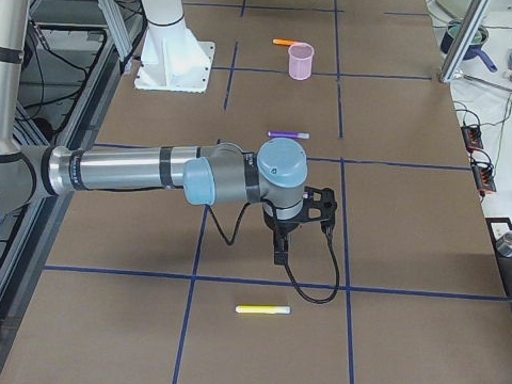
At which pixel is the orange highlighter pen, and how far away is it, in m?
(275, 41), 1.572 m
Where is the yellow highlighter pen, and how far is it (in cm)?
(271, 309), 97.1 cm
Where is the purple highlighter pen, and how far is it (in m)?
(301, 134), 1.294 m
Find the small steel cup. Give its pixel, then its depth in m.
(510, 244), 1.090 m
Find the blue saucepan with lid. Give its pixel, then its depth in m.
(475, 50), 1.614 m
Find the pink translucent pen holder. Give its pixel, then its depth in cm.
(300, 59), 139.5 cm
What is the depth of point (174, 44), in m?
1.342
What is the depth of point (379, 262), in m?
1.049
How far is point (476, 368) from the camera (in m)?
0.905
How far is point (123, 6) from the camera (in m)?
1.328
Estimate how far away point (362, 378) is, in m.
0.891
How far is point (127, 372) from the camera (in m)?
0.898
